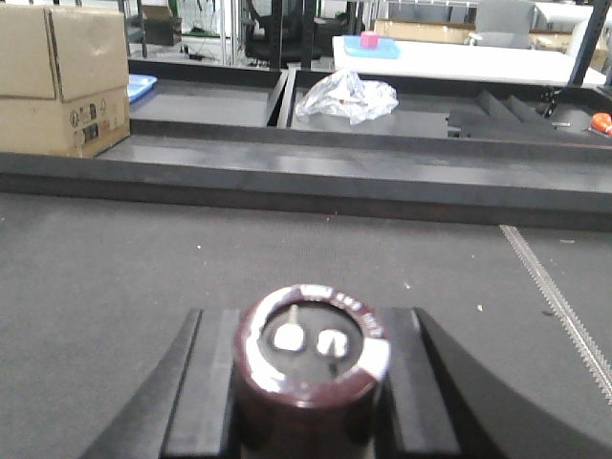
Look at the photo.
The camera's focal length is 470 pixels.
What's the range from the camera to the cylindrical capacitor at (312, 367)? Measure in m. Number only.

0.085

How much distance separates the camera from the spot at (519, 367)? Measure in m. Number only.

0.552

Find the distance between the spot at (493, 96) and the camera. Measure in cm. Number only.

163.7

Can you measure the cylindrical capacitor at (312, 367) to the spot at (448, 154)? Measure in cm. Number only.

101.9

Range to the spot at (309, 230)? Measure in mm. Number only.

775

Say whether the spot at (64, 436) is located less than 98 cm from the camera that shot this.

Yes.

